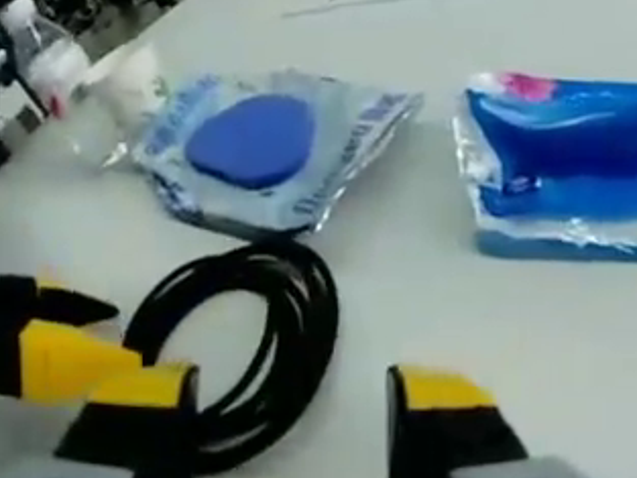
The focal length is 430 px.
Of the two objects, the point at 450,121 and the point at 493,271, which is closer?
the point at 493,271

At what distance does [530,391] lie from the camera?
0.407 feet

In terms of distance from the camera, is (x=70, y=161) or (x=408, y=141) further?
(x=70, y=161)

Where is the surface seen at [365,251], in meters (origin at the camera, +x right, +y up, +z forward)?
(0.021, -0.006, 0.190)

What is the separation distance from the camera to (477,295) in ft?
0.507

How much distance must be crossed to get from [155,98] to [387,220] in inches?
8.81

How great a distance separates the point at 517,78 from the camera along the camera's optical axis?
0.204m

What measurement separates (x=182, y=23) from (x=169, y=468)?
73.6 centimetres

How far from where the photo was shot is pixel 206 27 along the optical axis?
0.553 m

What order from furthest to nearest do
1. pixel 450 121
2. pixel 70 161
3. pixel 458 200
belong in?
pixel 70 161 > pixel 450 121 > pixel 458 200

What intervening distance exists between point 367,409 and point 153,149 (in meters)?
0.260

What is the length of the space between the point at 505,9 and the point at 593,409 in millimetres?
295

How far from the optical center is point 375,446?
5.25 inches

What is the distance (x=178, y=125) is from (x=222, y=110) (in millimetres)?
45

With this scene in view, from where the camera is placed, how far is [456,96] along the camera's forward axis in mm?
234

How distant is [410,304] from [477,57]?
0.181 meters

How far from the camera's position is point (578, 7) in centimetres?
24.4

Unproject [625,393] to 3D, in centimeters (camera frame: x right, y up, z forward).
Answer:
(10.1, -5.4, 10.7)

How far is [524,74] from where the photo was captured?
8.77 inches

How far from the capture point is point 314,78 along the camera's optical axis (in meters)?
0.277

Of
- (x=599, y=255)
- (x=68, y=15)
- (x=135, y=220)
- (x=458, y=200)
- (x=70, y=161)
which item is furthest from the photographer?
(x=68, y=15)

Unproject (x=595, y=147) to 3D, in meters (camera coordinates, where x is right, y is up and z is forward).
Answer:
(0.117, 0.034, 0.150)

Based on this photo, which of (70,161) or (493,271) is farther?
(70,161)
